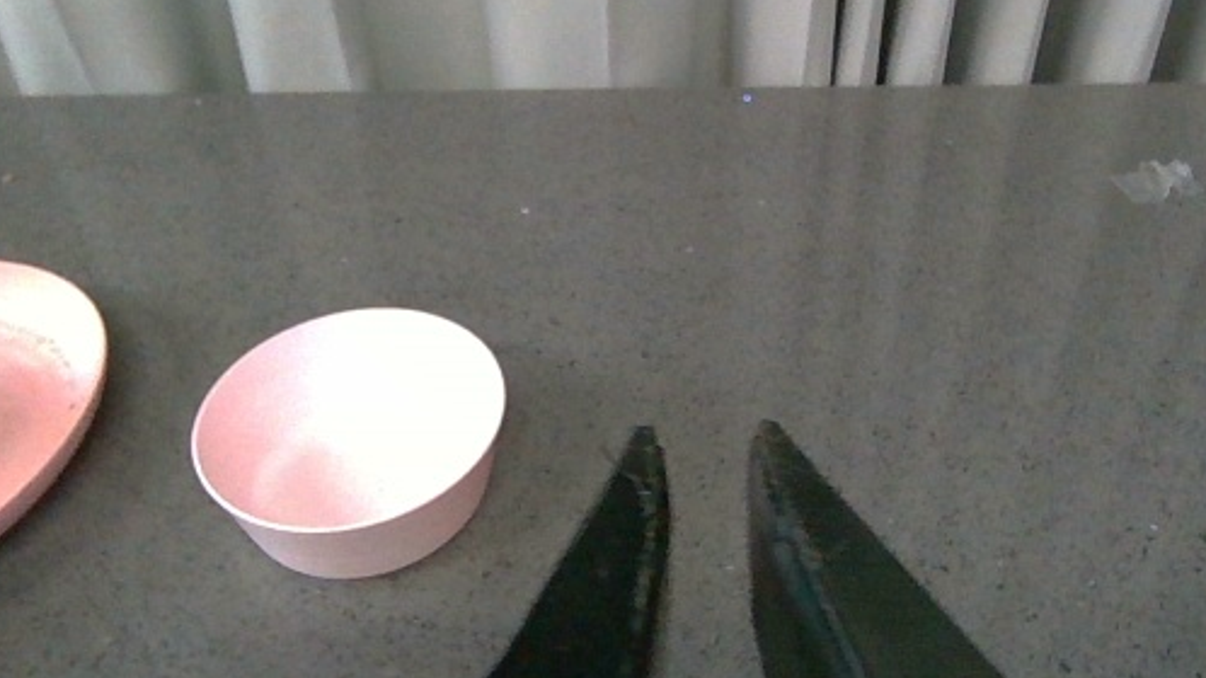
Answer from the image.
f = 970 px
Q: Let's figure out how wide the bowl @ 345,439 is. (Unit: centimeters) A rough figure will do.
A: 12 cm or so.
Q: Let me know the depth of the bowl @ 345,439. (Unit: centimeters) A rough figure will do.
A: Estimated at 42 cm.
